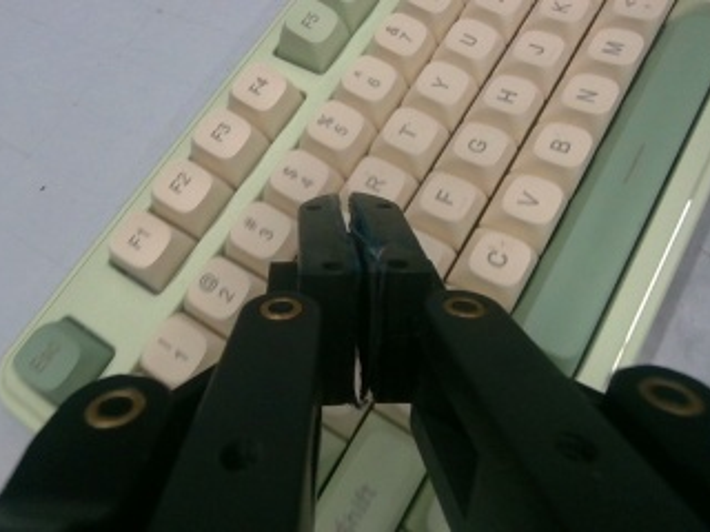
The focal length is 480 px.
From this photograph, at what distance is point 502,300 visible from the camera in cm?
12.0

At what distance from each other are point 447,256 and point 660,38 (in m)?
0.096

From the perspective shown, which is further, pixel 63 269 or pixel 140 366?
pixel 63 269

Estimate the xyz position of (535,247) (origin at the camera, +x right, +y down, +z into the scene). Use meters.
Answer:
(0.045, -0.005, 0.125)

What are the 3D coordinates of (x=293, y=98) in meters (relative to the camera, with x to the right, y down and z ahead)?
(-0.019, -0.051, 0.146)

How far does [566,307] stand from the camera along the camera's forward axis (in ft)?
0.389

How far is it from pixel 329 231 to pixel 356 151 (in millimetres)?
49

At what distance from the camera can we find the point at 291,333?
71 millimetres

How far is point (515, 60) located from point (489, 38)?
0.45 inches

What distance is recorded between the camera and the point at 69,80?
0.679 feet

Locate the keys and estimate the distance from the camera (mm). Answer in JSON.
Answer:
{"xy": [409, 134], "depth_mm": 138}

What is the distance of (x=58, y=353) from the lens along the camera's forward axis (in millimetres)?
116

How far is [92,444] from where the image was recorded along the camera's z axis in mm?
54

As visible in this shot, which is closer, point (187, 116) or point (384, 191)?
point (384, 191)

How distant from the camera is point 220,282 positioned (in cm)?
12.3

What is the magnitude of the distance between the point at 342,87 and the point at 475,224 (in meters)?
0.056

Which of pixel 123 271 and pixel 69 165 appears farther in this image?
pixel 69 165

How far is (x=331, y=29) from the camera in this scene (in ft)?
0.489
